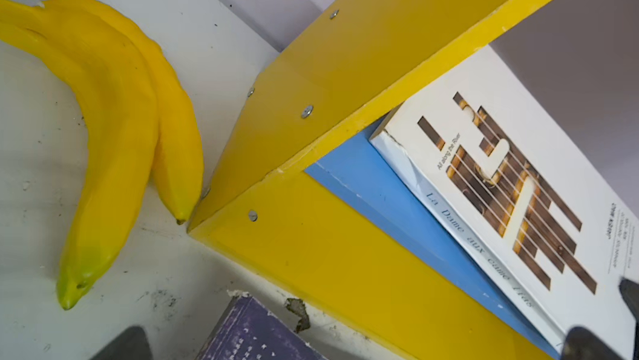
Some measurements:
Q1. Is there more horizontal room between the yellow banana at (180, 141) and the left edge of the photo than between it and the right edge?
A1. no

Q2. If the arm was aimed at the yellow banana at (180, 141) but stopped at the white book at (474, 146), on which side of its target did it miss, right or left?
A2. right

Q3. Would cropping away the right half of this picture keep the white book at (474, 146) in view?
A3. no

